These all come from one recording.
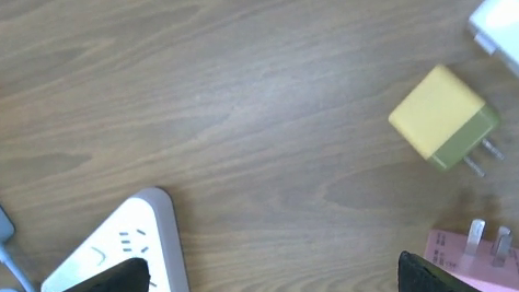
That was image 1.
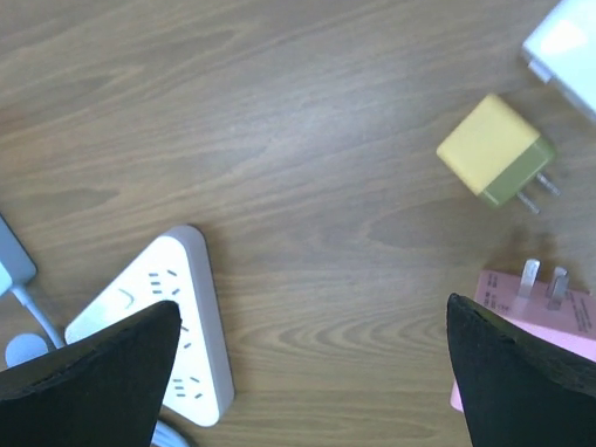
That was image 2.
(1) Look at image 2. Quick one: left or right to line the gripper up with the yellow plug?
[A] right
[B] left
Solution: A
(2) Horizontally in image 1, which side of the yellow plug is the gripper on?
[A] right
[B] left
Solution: B
